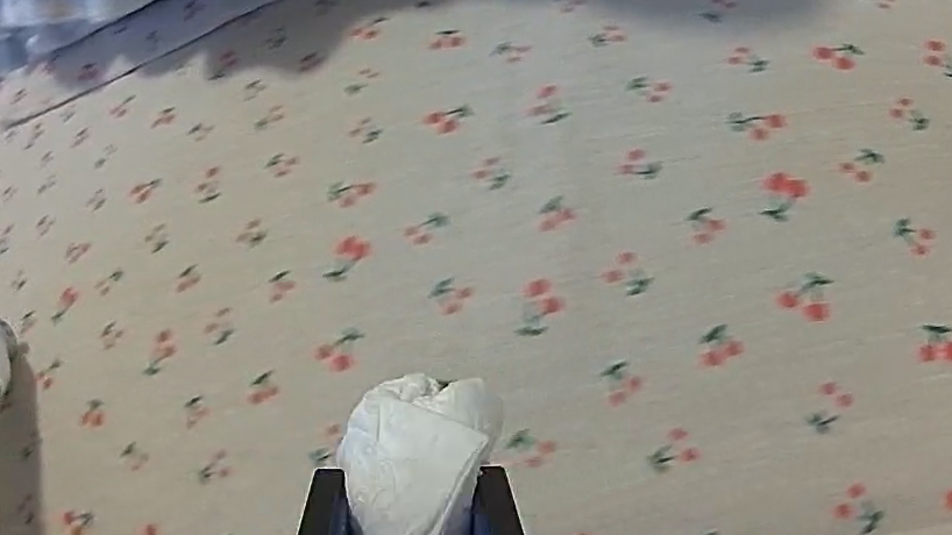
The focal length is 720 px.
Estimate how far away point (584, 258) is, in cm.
21.8
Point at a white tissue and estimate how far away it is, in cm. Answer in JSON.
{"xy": [416, 443], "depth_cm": 11.2}
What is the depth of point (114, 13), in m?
0.337
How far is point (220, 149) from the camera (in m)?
0.311
